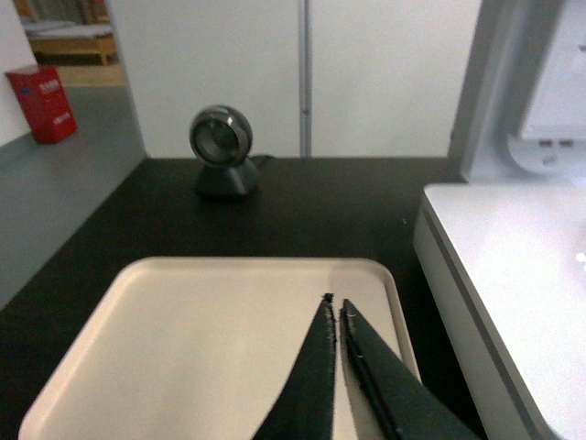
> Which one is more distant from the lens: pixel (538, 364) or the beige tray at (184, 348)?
beige tray at (184, 348)
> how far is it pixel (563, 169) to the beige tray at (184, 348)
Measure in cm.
49.4
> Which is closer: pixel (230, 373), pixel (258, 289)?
pixel (230, 373)
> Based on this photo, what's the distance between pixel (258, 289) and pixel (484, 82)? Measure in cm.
35.8
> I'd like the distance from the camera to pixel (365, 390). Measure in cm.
8.2
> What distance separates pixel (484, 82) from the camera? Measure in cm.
43.2
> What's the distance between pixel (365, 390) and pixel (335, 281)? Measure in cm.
32.6
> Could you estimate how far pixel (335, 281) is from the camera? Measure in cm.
40.6
